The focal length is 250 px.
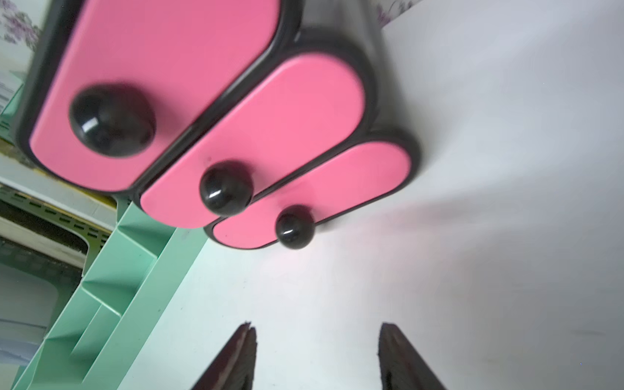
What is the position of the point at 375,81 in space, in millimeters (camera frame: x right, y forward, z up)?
(30, 119, 51)

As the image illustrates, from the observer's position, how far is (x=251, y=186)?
144mm

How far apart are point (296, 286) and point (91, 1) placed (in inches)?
7.39

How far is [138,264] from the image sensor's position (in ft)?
1.19

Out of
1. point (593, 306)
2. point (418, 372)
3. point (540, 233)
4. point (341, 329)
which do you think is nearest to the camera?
point (418, 372)

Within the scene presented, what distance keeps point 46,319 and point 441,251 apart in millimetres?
516

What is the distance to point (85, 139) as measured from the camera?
0.10 meters

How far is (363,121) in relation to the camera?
0.13m

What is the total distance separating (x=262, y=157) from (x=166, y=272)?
0.28 meters

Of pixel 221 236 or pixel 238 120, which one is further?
pixel 221 236

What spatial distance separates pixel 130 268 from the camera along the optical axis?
0.36 metres

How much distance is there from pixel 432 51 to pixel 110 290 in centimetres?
46.5

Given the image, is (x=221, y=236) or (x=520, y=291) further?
(x=221, y=236)

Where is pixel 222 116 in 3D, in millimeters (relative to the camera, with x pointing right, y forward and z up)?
(-44, 123, 36)

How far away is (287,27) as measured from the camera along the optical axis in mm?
96

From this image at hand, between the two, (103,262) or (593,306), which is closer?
(593,306)

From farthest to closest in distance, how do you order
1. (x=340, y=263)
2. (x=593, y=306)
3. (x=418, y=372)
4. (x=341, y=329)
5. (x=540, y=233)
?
(x=340, y=263) → (x=341, y=329) → (x=540, y=233) → (x=593, y=306) → (x=418, y=372)

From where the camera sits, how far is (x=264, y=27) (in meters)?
0.10

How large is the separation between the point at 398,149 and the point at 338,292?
0.328 feet

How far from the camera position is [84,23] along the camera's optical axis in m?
0.09

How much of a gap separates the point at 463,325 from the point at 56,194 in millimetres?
499

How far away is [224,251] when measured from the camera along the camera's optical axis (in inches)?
11.94

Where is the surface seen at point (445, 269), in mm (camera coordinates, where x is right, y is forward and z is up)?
(75, 140, -39)
